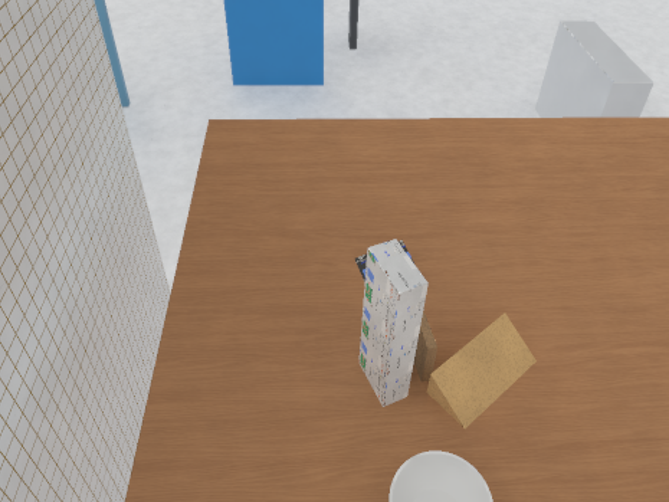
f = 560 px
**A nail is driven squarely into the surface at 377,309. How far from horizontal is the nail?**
roughly 0 deg

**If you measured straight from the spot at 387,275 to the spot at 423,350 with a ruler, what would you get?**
roughly 17.0 centimeters

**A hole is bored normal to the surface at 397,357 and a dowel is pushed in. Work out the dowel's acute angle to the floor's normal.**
roughly 90 deg

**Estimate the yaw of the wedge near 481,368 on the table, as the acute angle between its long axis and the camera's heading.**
roughly 50 deg

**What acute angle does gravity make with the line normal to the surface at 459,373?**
roughly 33 deg

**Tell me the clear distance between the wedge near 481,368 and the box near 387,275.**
roughly 2.6 centimeters

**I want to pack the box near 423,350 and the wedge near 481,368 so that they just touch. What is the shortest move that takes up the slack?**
roughly 0.8 centimeters

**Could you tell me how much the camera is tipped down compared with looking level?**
roughly 45 deg

